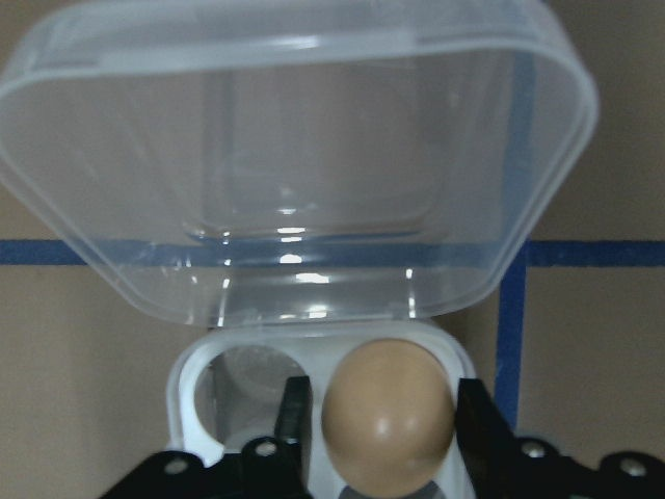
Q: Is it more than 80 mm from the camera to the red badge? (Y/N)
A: not in the image
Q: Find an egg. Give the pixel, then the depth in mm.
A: (x=388, y=415), 135 mm
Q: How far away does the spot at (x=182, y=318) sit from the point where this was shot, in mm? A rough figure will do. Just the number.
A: 189
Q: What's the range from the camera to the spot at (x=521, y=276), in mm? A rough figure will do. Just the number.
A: 185
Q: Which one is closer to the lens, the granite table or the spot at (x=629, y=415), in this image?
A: not visible
